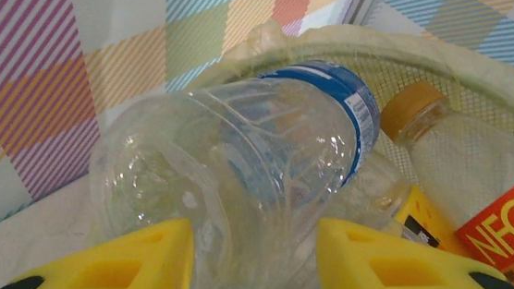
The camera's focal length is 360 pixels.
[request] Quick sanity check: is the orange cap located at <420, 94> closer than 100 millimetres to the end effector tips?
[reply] No.
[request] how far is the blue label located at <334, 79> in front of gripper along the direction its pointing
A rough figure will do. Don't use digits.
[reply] Eighty-one millimetres.
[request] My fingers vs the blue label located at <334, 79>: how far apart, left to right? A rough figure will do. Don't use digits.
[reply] Right by thirty-six millimetres.
